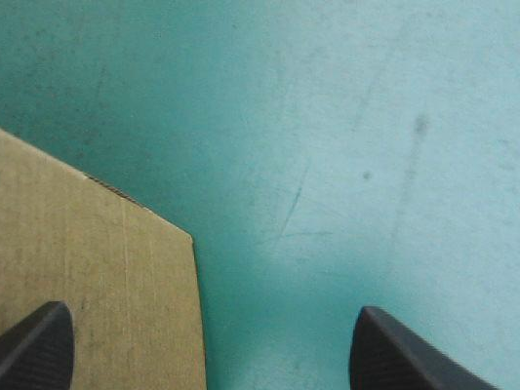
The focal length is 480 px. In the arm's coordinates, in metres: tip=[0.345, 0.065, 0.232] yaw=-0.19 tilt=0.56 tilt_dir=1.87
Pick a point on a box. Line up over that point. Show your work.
Box: pixel (7, 231)
Where the gripper would land: (285, 303)
Gap right in the image: about -0.047 m
Gap up in the image: about 0.027 m
Image right, in the arm's axes = (cos(yaw), sin(yaw)) = (cos(-0.19), sin(-0.19)) = (0.982, -0.189)
Image up, in the arm's axes = (-sin(yaw), cos(yaw)) = (0.189, 0.982)
Move = gap right * image right + gap up * image up = -0.047 * (0.982, -0.189) + 0.027 * (0.189, 0.982) = (-0.041, 0.035) m
Goal = tip + move = (0.345, 0.065) + (-0.041, 0.035) = (0.304, 0.100) m
Distance to move = sqrt((-0.041)^2 + 0.035^2) = 0.054 m
Already lined up (within 0.02 m)? 0.054 >= 0.02, so no
